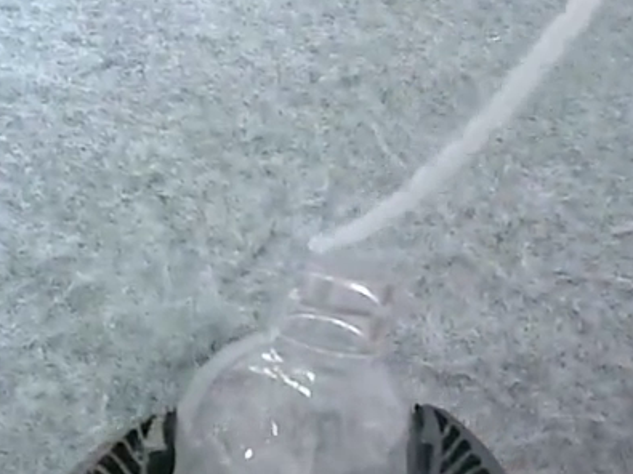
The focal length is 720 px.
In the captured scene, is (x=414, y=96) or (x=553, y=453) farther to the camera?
(x=414, y=96)

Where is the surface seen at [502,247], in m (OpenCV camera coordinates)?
(0.074, 0.004, 0.287)

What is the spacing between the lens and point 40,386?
0.738 ft

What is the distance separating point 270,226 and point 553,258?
0.373 ft

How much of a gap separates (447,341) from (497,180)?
8.4cm

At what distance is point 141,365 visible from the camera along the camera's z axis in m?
0.234

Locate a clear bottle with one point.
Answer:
[284, 439]

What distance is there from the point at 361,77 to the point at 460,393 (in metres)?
0.153

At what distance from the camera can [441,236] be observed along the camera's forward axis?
28.5cm

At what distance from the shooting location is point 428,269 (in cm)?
27.4

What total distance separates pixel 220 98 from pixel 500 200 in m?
0.124

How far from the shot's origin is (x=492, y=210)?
11.69 inches

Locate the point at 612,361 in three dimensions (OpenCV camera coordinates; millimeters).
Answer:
(109, 46, 263)

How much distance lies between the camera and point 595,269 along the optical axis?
11.32 inches

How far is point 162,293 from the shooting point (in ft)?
0.821

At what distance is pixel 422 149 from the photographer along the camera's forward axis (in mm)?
310
